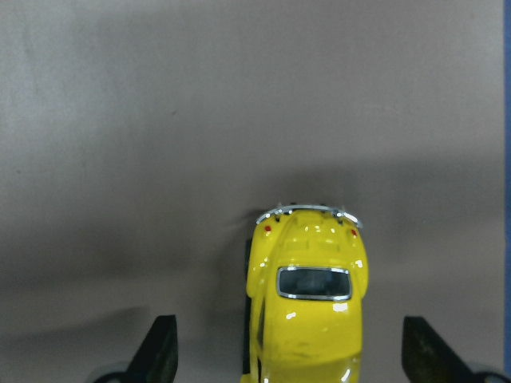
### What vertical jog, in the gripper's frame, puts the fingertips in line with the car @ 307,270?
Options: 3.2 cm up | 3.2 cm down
3.2 cm up

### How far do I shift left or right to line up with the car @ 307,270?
0.6 cm right

